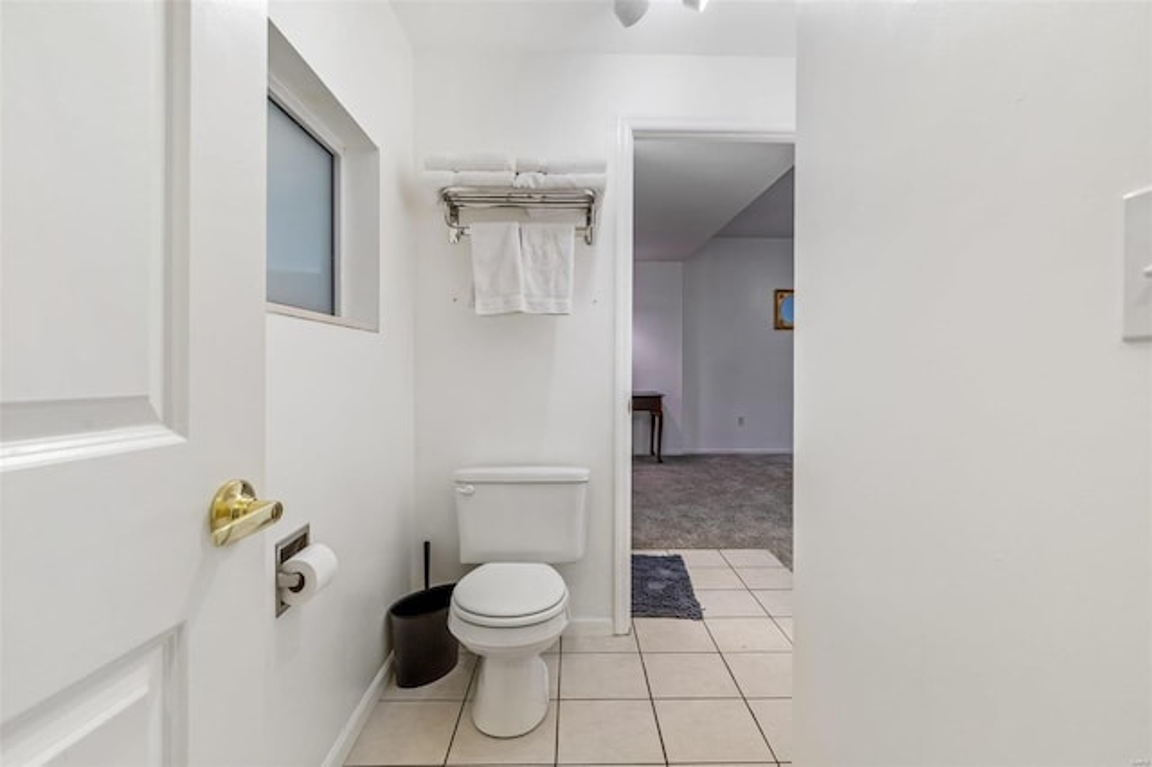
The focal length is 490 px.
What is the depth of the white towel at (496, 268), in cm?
184.3
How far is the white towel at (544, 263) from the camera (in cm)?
186.2
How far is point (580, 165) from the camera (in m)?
1.769
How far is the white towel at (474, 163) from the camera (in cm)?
174.6
